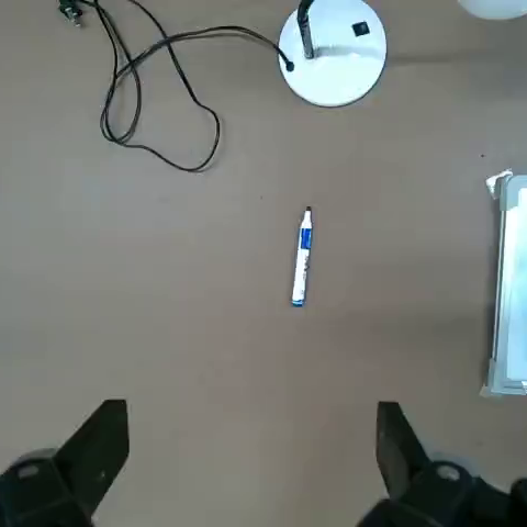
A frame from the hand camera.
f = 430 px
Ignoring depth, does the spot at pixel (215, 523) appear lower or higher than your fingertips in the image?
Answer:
Lower
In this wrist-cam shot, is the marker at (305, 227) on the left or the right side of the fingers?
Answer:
Right
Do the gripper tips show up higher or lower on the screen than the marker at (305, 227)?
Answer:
Lower
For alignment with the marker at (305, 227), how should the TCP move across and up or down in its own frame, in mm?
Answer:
Right 39 millimeters, up 53 millimeters
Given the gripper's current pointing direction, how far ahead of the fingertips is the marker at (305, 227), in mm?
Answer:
431 millimeters
